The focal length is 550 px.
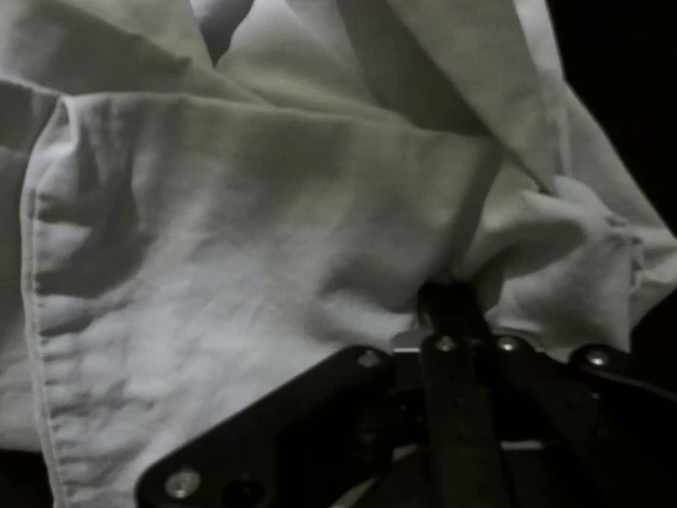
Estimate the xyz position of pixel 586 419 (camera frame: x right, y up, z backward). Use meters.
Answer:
(0.042, -0.028, -0.092)

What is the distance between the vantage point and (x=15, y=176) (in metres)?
0.14

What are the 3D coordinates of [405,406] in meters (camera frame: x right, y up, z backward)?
(0.015, -0.034, -0.123)

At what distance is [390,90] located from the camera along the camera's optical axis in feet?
0.48

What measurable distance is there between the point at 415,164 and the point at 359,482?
0.08m

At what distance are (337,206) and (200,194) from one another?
0.120 ft

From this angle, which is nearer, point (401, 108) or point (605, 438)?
point (605, 438)

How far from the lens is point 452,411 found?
9.5 cm

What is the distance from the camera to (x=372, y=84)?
148 mm

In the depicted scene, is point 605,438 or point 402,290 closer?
point 605,438

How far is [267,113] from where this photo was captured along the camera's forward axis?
13.9 cm

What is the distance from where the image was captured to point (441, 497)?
73 millimetres

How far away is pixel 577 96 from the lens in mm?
151

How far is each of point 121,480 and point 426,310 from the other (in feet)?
0.32

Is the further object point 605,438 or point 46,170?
point 46,170

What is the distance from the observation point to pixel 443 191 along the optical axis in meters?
0.14

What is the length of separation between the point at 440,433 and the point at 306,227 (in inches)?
2.90

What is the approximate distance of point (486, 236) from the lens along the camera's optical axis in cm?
14.3

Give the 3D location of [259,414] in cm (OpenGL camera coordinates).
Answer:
(-1.5, -3.0, -10.2)
